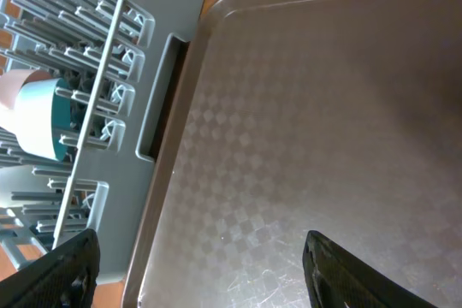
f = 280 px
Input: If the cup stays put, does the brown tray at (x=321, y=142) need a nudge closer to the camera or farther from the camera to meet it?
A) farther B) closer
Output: A
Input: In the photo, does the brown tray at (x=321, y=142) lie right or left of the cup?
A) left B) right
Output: B
